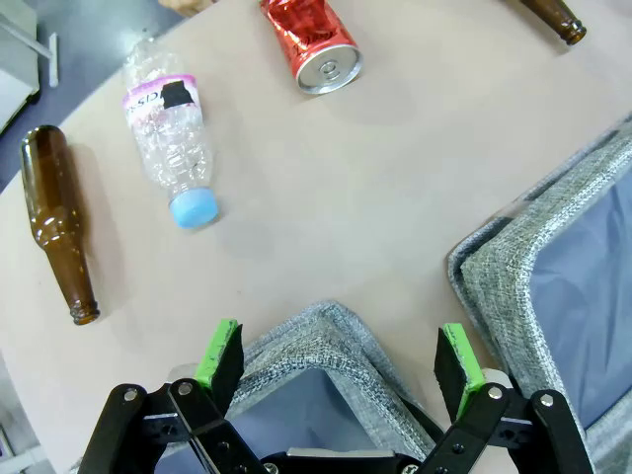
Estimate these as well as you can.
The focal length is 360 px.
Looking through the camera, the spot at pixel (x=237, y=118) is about 27.3 centimeters away.
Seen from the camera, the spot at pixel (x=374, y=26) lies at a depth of 26.4 centimeters.
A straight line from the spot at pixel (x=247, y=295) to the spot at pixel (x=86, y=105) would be 27.0 centimeters long.
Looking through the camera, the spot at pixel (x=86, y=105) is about 30.5 centimeters away.
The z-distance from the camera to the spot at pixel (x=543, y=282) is 21.5 centimeters.
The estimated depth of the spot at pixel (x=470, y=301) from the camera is 22.5 centimeters.
